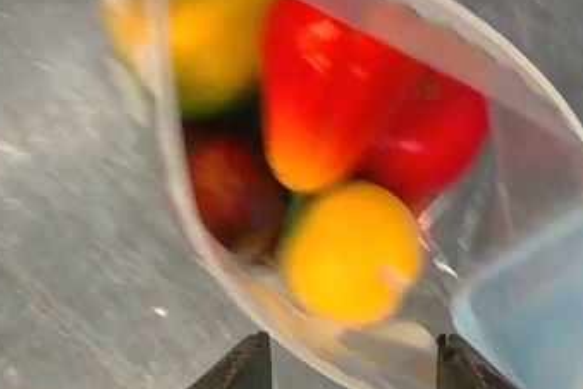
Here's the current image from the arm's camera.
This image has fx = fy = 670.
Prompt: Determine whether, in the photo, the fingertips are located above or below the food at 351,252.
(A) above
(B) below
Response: (B) below

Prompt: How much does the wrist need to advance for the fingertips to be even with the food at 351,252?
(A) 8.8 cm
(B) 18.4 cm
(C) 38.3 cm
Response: (A) 8.8 cm

